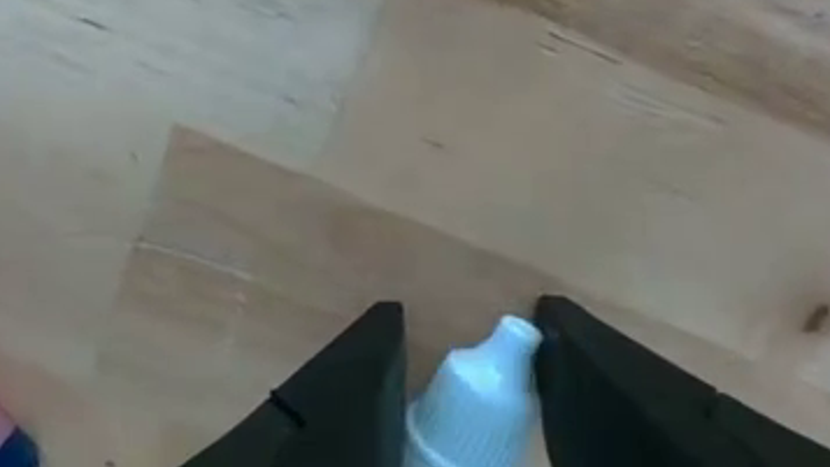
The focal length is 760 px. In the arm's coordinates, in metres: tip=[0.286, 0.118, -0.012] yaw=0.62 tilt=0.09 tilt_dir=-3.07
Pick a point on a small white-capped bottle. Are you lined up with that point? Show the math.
Small white-capped bottle: pixel (466, 430)
Where the gripper would land: (488, 340)
Offset right in the picture: about -0.003 m
Offset up in the picture: about -0.005 m
Picture right, in the arm's axes = (cos(yaw), sin(yaw)) = (cos(0.62), sin(0.62)) = (0.814, 0.581)
Picture up, in the arm's axes = (-sin(yaw), cos(yaw)) = (-0.581, 0.814)
Move = offset right * picture right + offset up * picture up = -0.003 * (0.814, 0.581) + (-0.005) * (-0.581, 0.814) = (0.000, -0.006) m
New position = tip + move = (0.286, 0.118) + (0.000, -0.006) = (0.286, 0.112) m
Length of the move = sqrt(0.000^2 + (-0.006)^2) = 0.006 m
Lined up (within 0.02 m)? 0.006 < 0.02, so yes
